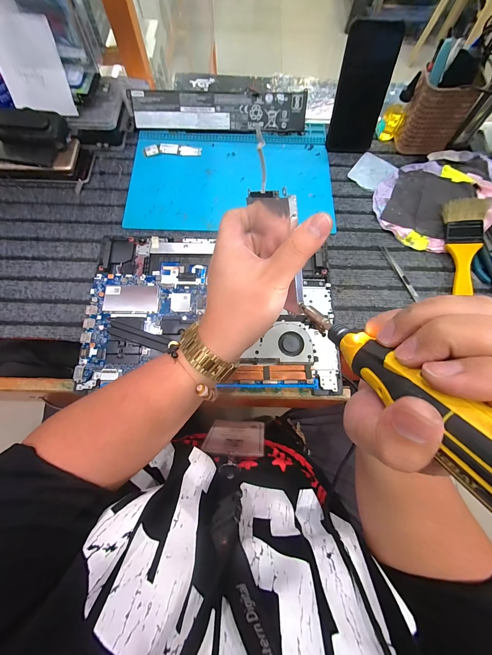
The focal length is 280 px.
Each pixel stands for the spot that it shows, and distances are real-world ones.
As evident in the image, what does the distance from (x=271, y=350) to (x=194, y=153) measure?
0.397m

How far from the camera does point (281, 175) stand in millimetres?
487

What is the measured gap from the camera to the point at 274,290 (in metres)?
0.222

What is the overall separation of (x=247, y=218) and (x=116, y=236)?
271 mm

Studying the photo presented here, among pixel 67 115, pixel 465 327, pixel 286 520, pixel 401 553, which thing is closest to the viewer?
pixel 465 327

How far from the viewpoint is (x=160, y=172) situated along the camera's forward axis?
0.492 m

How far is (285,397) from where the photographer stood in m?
0.373

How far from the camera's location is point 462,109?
0.451m

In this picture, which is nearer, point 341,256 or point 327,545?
point 327,545

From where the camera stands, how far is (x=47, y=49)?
1.329 ft

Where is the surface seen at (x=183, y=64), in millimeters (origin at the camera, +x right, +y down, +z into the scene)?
(-234, -988, 1039)

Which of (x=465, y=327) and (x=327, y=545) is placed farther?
(x=327, y=545)

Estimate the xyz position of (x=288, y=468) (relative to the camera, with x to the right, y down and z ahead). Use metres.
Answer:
(0.058, 0.194, 0.379)

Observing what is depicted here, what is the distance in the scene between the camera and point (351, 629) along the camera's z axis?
20.4 centimetres

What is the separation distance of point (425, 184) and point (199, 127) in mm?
418

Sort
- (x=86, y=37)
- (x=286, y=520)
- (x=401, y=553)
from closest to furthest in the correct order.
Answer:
1. (x=401, y=553)
2. (x=286, y=520)
3. (x=86, y=37)

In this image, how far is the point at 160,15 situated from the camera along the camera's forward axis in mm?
781

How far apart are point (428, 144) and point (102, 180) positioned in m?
0.589

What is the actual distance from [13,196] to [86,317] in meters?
0.284

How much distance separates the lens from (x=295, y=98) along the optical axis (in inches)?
19.42

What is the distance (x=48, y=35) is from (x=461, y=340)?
2.059ft

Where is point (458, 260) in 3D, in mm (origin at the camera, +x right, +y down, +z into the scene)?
(322, -103, 420)
